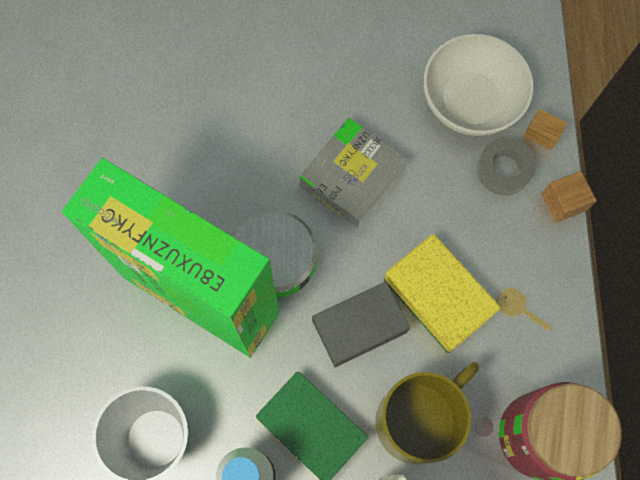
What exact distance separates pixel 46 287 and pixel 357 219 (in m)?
0.326

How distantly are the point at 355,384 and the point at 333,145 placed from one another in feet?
0.809

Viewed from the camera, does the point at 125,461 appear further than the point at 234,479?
Yes

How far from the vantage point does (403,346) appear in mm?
816

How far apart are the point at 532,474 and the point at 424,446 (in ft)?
0.339

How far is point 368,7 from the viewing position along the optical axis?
3.034 feet

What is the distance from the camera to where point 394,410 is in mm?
794

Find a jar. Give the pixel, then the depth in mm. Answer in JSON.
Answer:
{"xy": [560, 432], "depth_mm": 683}

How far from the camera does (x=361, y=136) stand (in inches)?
33.43

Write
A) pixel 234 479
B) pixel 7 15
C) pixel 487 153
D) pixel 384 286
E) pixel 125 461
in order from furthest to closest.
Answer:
pixel 7 15, pixel 487 153, pixel 384 286, pixel 125 461, pixel 234 479

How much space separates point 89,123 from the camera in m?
0.880

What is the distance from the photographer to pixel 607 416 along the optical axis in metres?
0.687

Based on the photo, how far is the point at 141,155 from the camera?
2.855 feet

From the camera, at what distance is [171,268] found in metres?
0.612

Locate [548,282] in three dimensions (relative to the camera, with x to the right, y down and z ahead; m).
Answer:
(0.236, 0.044, 0.837)

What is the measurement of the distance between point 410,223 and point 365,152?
88 millimetres

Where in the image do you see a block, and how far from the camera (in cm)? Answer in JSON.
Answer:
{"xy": [568, 196], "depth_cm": 82.5}

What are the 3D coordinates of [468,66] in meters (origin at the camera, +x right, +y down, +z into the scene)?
(0.165, -0.192, 0.897)

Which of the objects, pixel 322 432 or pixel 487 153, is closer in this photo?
pixel 322 432
